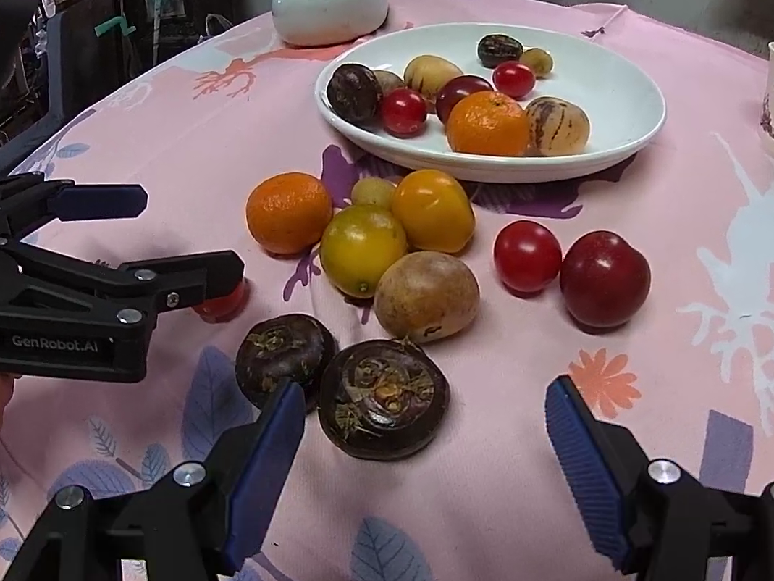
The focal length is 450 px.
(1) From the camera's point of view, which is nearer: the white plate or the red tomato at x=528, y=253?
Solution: the red tomato
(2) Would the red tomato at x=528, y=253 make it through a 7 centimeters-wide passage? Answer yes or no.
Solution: yes
